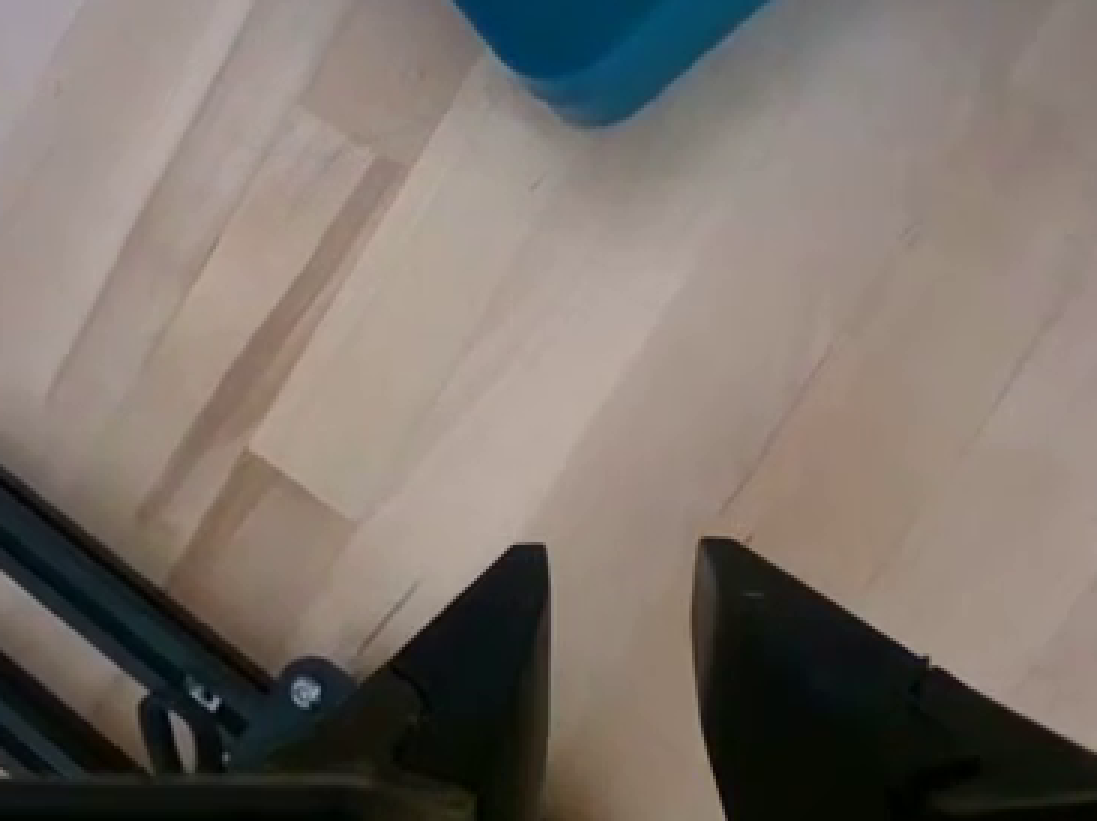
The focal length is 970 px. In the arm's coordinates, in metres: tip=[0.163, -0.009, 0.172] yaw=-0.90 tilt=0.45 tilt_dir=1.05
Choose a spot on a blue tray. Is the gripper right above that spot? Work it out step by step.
Blue tray: pixel (609, 52)
Where the gripper would land: (656, 525)
Gap right in the picture ~ -0.007 m
Gap up in the picture ~ 0.119 m
Picture right, in the arm's axes = (cos(yaw), sin(yaw)) = (cos(-0.90), sin(-0.90)) = (0.622, -0.783)
Picture up, in the arm's axes = (-sin(yaw), cos(yaw)) = (0.783, 0.622)
Move = gap right * picture right + gap up * picture up = -0.007 * (0.622, -0.783) + 0.119 * (0.783, 0.622) = (0.089, 0.079) m
Target = tip + move = (0.163, -0.009) + (0.089, 0.079) = (0.252, 0.070) m
Length of the move = sqrt(0.089**2 + 0.079**2) = 0.119 m
Lined up (within 0.02 m)? 0.119 >= 0.02, so no
